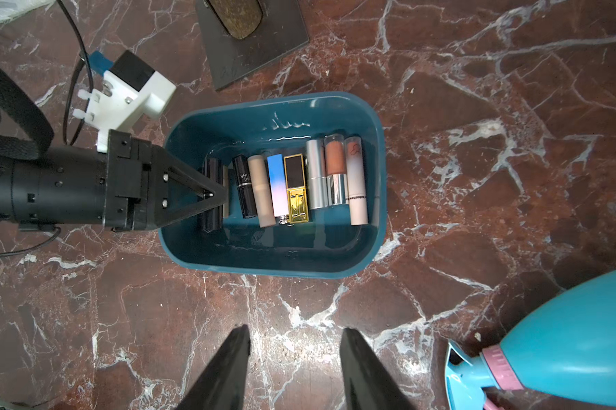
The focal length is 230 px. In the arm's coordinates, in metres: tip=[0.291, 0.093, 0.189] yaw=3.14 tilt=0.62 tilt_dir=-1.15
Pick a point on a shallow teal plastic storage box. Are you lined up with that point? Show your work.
Shallow teal plastic storage box: pixel (322, 248)
Spot straight below the gripper: (331, 279)
Offset right in the picture: about -0.018 m
Offset up in the picture: about 0.021 m
Picture right, in the arm's axes = (cos(yaw), sin(yaw)) = (cos(3.14), sin(3.14)) = (-1.000, 0.002)
Picture up, in the arm's axes = (-sin(yaw), cos(yaw)) = (-0.002, -1.000)
Move = offset right * picture right + offset up * picture up = -0.018 * (-1.000, 0.002) + 0.021 * (-0.002, -1.000) = (0.018, -0.021) m
Target = tip + move = (0.291, 0.093) + (0.018, -0.021) = (0.309, 0.072) m
Length of the move = sqrt(0.018^2 + (-0.021)^2) = 0.028 m
Lined up (within 0.02 m)? 0.028 >= 0.02, so no
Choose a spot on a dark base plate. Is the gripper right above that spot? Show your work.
Dark base plate: pixel (235, 57)
Spot straight below the gripper: (331, 279)
Offset right in the picture: about -0.138 m
Offset up in the picture: about 0.268 m
Picture right, in the arm's axes = (cos(yaw), sin(yaw)) = (cos(3.14), sin(3.14)) = (-1.000, 0.002)
Picture up, in the arm's axes = (-sin(yaw), cos(yaw)) = (-0.002, -1.000)
Move = offset right * picture right + offset up * picture up = -0.138 * (-1.000, 0.002) + 0.268 * (-0.002, -1.000) = (0.137, -0.268) m
Target = tip + move = (0.291, 0.093) + (0.137, -0.268) = (0.428, -0.175) m
Length of the move = sqrt(0.137^2 + (-0.268)^2) = 0.301 m
Lined up (within 0.02 m)? 0.301 >= 0.02, so no
